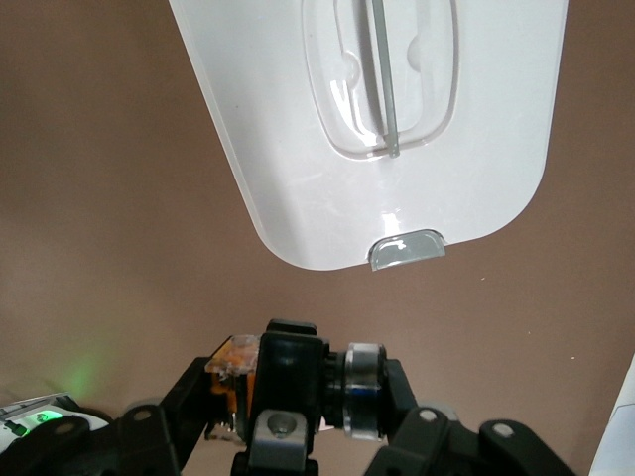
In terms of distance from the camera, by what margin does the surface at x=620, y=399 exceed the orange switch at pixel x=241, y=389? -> 644 millimeters
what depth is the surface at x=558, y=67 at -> 254 millimeters
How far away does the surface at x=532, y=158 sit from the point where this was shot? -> 286 millimeters
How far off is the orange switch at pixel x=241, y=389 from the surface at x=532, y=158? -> 267 millimeters
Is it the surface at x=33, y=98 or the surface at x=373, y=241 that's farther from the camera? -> the surface at x=33, y=98
